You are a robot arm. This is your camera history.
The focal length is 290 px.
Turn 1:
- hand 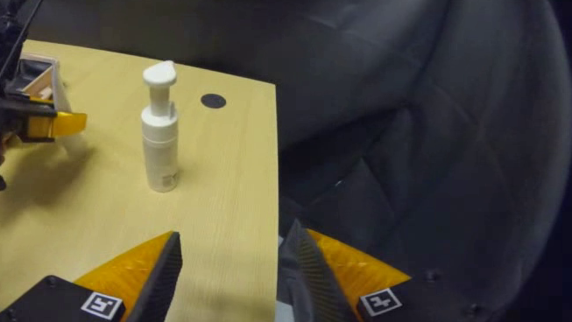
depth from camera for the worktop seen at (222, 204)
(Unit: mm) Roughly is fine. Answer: The worktop seen at (222, 204) is at a depth of 425mm.
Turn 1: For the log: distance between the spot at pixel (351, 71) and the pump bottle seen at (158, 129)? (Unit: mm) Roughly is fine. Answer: The spot at pixel (351, 71) and the pump bottle seen at (158, 129) are 621mm apart.
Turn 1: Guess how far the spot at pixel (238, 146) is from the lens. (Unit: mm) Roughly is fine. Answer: The estimated depth of the spot at pixel (238, 146) from the camera is 535mm.
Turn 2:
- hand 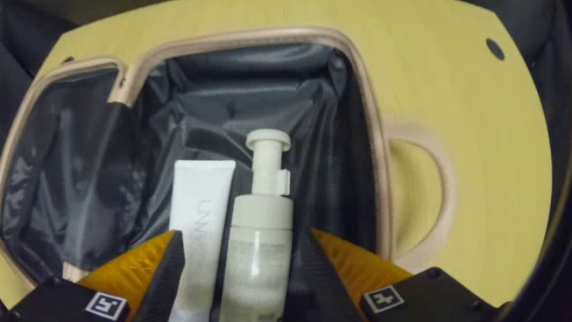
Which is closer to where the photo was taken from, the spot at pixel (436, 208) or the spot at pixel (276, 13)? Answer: Between the spot at pixel (276, 13) and the spot at pixel (436, 208), the nearer to the camera turns out to be the spot at pixel (436, 208).
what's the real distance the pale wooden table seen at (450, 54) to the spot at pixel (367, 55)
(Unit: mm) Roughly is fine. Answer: The estimated distance from the spot at pixel (367, 55) to the pale wooden table seen at (450, 54) is 139mm.
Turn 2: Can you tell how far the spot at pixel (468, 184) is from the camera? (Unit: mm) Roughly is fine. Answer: Judging by eye, the spot at pixel (468, 184) is 282mm from the camera.
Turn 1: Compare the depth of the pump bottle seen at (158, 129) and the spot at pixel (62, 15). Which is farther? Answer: Checking the pump bottle seen at (158, 129) against the spot at pixel (62, 15), the farther from the camera turns out to be the spot at pixel (62, 15).
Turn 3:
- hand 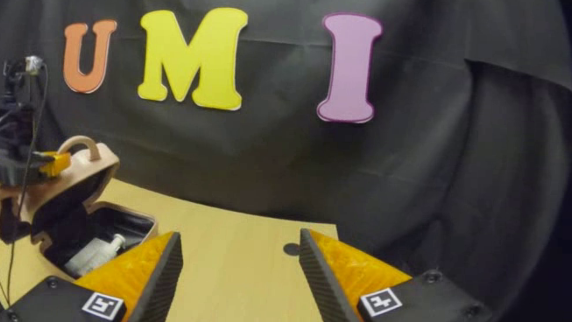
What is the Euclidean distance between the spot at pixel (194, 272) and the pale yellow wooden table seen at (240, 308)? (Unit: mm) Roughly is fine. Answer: The Euclidean distance from the spot at pixel (194, 272) to the pale yellow wooden table seen at (240, 308) measures 162mm.
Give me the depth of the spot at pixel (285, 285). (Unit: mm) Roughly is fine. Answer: Seen from the camera, the spot at pixel (285, 285) lies at a depth of 641mm.
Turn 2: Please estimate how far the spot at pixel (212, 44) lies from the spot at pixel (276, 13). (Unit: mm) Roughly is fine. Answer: The direct distance between the spot at pixel (212, 44) and the spot at pixel (276, 13) works out to 191mm.
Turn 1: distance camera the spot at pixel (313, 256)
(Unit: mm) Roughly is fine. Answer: The scene depth at the spot at pixel (313, 256) is 127mm.
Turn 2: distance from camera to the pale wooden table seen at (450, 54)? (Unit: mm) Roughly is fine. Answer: The distance between the lens and the pale wooden table seen at (450, 54) is 350mm.
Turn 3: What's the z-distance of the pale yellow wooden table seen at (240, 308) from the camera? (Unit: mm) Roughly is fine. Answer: The distance between the camera and the pale yellow wooden table seen at (240, 308) comes out to 550mm.
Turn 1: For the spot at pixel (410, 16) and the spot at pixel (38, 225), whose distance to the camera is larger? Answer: Comparing how far the spot at pixel (410, 16) and the spot at pixel (38, 225) are from the camera, the farther is the spot at pixel (410, 16).
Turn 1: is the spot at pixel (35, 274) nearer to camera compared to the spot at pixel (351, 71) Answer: yes
